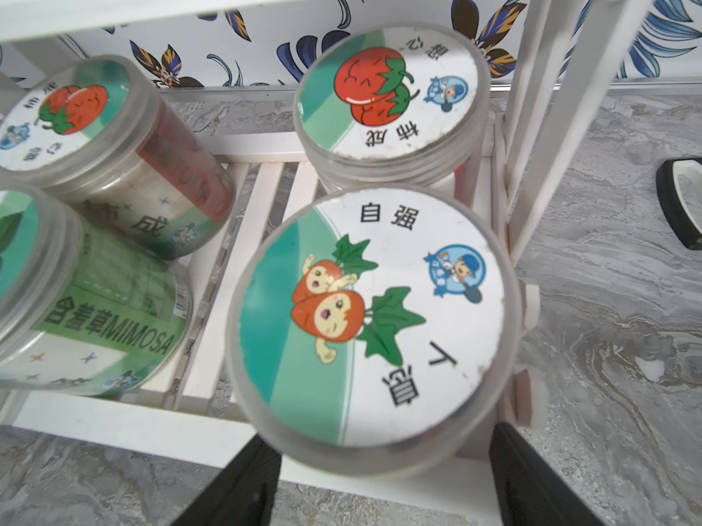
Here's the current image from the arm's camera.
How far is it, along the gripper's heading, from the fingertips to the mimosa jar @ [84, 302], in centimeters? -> Approx. 5.6 centimeters.
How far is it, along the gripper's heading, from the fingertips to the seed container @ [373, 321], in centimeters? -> Approx. 0.8 centimeters.
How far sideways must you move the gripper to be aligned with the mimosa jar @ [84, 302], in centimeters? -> Left: 14.2 centimeters.
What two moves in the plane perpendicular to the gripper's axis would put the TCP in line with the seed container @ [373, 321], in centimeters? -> Left: 0.5 centimeters / up: 3.7 centimeters.
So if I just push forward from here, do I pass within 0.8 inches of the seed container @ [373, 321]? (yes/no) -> No.
